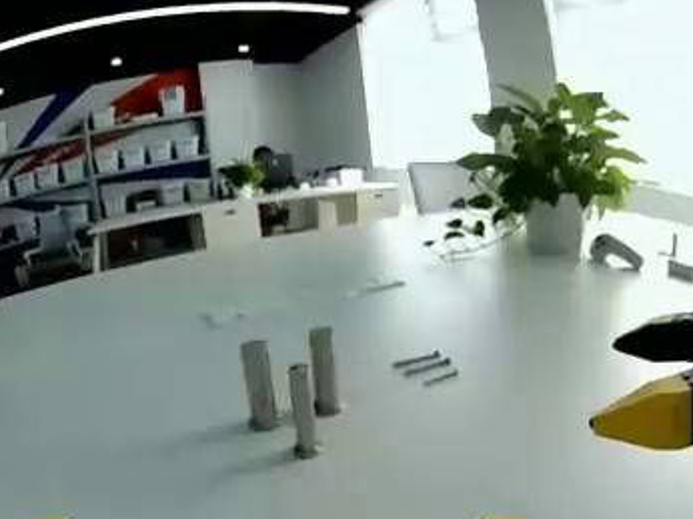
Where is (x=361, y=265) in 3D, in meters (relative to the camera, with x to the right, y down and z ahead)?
(0.028, 0.010, 0.776)

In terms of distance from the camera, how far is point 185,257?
3.259ft

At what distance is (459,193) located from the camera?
1820mm

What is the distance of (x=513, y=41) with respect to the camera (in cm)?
252.5

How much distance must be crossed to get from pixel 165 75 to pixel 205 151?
4.093ft

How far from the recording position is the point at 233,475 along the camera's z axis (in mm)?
237

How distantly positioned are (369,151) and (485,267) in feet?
13.385

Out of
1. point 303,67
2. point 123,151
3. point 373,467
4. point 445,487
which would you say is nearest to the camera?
point 445,487

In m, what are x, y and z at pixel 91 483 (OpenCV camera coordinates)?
(-0.169, 0.147, 0.217)

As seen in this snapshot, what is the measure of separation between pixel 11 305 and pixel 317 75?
5.236 meters

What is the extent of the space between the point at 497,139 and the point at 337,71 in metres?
4.478

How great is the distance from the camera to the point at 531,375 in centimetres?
34.9

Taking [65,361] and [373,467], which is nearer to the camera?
[373,467]

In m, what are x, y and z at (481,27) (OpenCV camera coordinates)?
(1.064, -1.750, 2.722)

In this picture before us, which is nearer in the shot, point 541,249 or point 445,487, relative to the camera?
point 445,487

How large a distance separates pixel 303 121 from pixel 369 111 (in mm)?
1461

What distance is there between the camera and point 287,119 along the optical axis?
18.134 feet

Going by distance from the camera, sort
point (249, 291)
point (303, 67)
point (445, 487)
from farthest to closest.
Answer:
1. point (303, 67)
2. point (249, 291)
3. point (445, 487)

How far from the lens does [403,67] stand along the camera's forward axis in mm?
3891

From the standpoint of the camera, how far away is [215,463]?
0.818 feet

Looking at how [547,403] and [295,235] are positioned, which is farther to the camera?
[295,235]

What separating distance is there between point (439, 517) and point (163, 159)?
5.137m

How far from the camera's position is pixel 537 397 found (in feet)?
1.033
